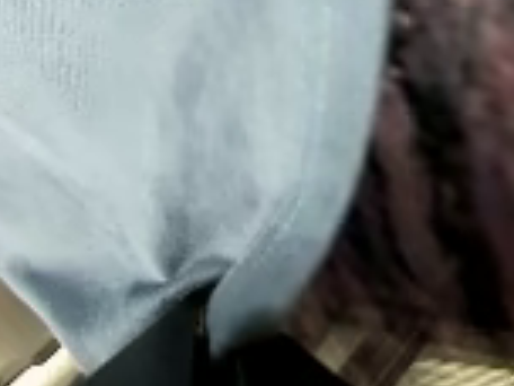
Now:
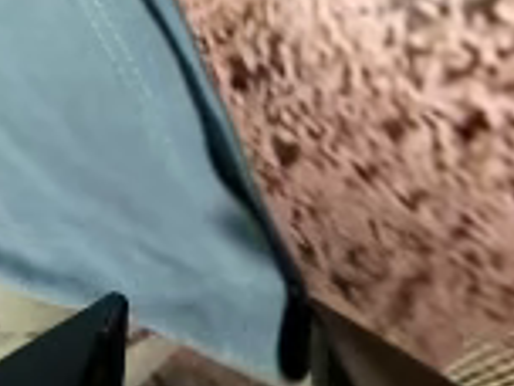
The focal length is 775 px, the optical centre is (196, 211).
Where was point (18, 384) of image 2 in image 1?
on the gripper
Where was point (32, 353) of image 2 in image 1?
on the gripper
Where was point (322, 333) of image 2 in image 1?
on the gripper
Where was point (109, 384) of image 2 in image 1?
on the gripper
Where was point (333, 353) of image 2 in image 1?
on the gripper
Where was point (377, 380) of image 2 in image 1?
on the gripper
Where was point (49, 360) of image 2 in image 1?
on the gripper
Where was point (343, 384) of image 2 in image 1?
on the gripper
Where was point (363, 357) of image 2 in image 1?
on the gripper
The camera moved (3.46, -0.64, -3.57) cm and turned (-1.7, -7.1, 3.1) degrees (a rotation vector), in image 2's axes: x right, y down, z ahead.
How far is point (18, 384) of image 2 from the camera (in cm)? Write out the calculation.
Match in image 1: it moves with the camera, so can't triangulate
Depth by eye ≈ 14.8 cm
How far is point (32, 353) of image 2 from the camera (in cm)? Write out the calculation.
Match in image 1: it moves with the camera, so can't triangulate
Depth by eye ≈ 16.4 cm
